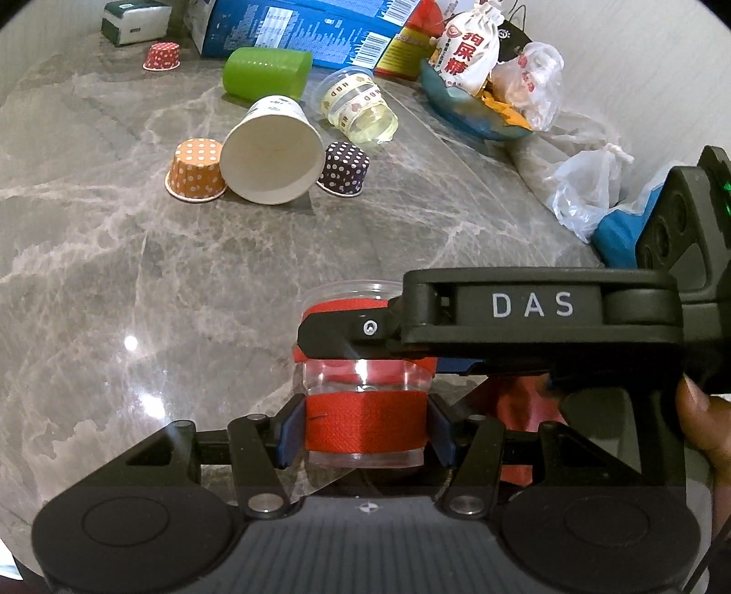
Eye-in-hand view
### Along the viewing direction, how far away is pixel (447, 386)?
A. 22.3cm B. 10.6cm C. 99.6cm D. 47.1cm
A. 22.3cm

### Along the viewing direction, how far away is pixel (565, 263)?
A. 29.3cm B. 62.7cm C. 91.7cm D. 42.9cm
D. 42.9cm

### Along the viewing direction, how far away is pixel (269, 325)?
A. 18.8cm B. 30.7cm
A. 18.8cm

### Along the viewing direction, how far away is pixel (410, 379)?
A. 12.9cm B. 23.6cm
A. 12.9cm

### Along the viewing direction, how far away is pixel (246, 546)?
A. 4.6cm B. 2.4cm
A. 4.6cm

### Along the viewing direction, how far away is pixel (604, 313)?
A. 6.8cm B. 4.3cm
A. 6.8cm

